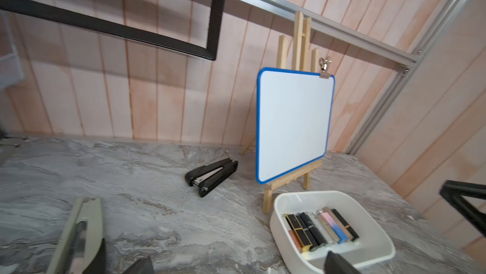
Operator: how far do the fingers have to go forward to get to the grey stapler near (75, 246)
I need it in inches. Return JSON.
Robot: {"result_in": 4.7}
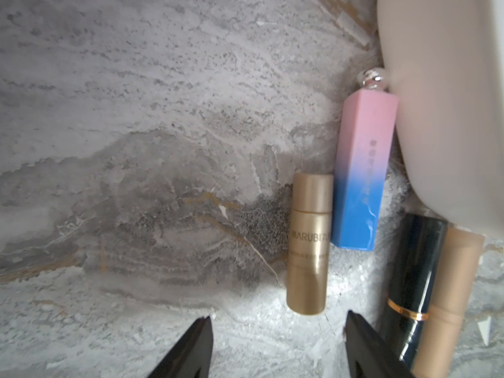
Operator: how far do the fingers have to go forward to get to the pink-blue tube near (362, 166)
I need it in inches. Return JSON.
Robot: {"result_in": 1.3}
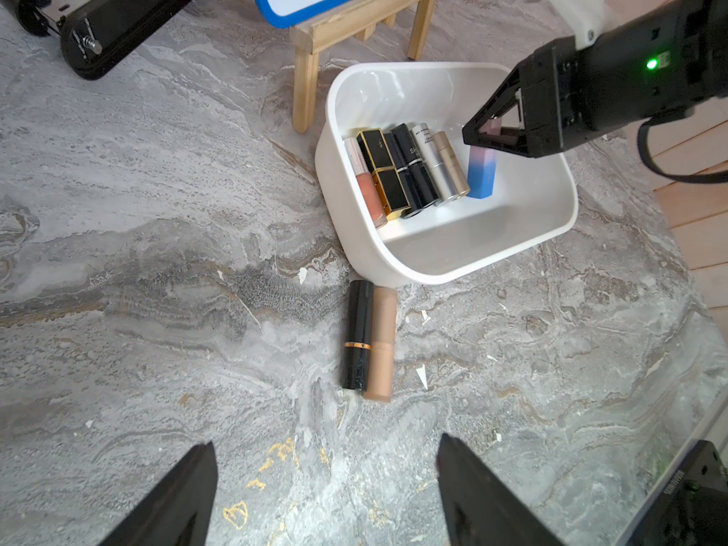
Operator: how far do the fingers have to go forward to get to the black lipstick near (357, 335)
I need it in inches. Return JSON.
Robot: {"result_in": 4.8}
